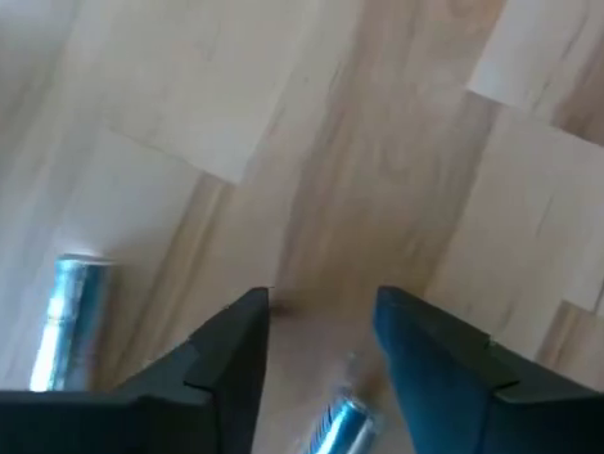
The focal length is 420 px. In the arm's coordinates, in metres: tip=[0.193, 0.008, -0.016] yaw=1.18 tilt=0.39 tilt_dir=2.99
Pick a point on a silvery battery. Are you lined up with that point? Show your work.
Silvery battery: pixel (334, 431)
Spot straight below the gripper: (331, 307)
Offset right in the picture ~ 0.001 m
Offset up in the picture ~ -0.033 m
Picture right, in the arm's axes = (cos(yaw), sin(yaw)) = (cos(1.18), sin(1.18)) = (0.381, 0.925)
Picture up, in the arm's axes = (-sin(yaw), cos(yaw)) = (-0.925, 0.381)
Move = offset right * picture right + offset up * picture up = 0.001 * (0.381, 0.925) + (-0.033) * (-0.925, 0.381) = (0.031, -0.012) m
New position = tip + move = (0.193, 0.008) + (0.031, -0.012) = (0.224, -0.004) m
Distance to move = sqrt(0.031**2 + (-0.012)**2) = 0.033 m
Lined up (within 0.02 m)? 0.033 >= 0.02, so no
